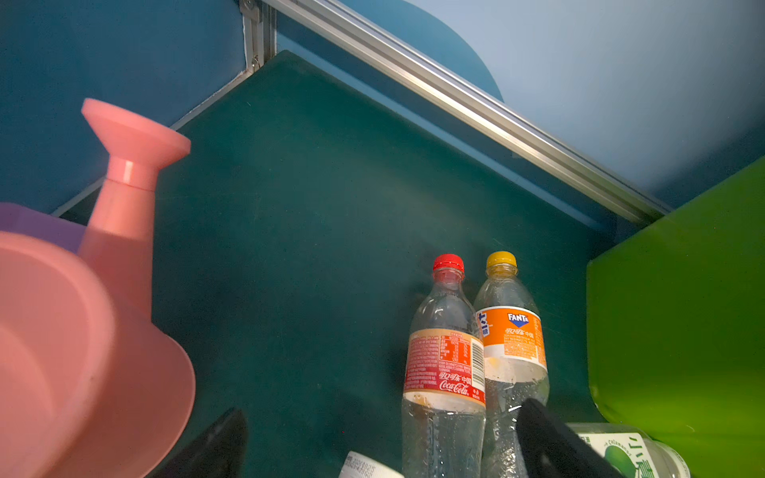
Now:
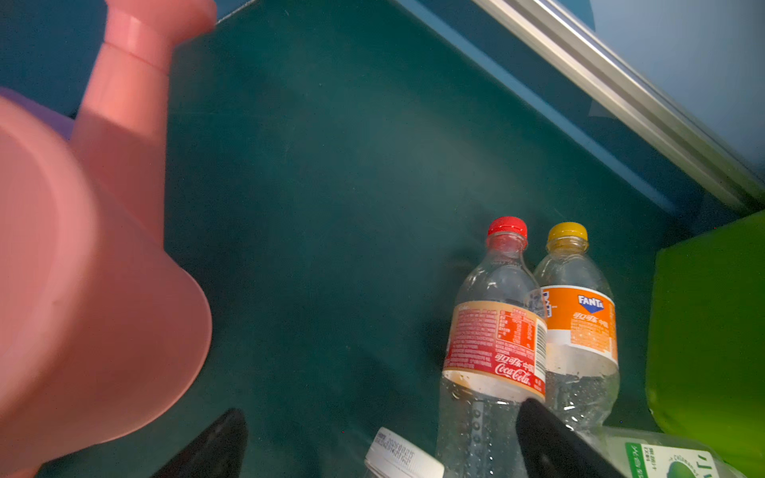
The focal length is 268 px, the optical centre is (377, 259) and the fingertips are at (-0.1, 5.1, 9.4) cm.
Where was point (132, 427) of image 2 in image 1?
out of view
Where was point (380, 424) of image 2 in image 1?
[350, 449]
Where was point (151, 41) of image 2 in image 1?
[141, 173]
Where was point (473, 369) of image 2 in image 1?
[423, 388]
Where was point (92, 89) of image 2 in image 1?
[98, 214]
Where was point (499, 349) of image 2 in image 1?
[442, 368]
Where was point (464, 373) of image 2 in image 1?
[416, 392]
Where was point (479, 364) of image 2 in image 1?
[427, 384]
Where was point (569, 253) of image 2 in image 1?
[503, 278]
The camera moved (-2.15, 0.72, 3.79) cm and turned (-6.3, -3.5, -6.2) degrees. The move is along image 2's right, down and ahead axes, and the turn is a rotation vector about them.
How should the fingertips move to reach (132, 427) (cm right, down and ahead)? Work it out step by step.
Match in image 1: out of view, so can't triangulate
Estimated depth ≈ 12.9 cm
Right of the camera ≈ -11.9 cm
Down from the camera ≈ 7.6 cm
From the fingertips = (right, down, depth) - fingertips = (-11.9, 7.6, 12.9) - (-0.1, 5.1, 9.4) = (-11.8, 2.5, 3.5) cm
If I closed now, would that point be between the fingertips? no
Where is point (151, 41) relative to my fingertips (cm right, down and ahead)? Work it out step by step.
Match in image 1: (141, 173)
Lens distortion: small
Corrected for the turn = (141, 173) rotated by (6.3, 3.5, 6.2) degrees = (171, 120)
Disparity in y = 120 - 41 = 79 px
Pixels from centre = 120 - 259 = -139 px
Depth = (focal length · move down - pixels from centre · move ahead) / disparity = (268 · 0.72 - (-139) · 3.79) / 79 = (192.96 - (-526.81)) / 79 = 719.77 / 79 = 9.1 cm
Right of the camera ≈ -7.7 cm
Down from the camera ≈ -7.0 cm
From the fingertips = (right, down, depth) - fingertips = (-7.7, -7.0, 9.1) - (-0.1, 5.1, 9.4) = (-7.6, -12.1, -0.3) cm
If I closed now, would that point be between the fingertips? no
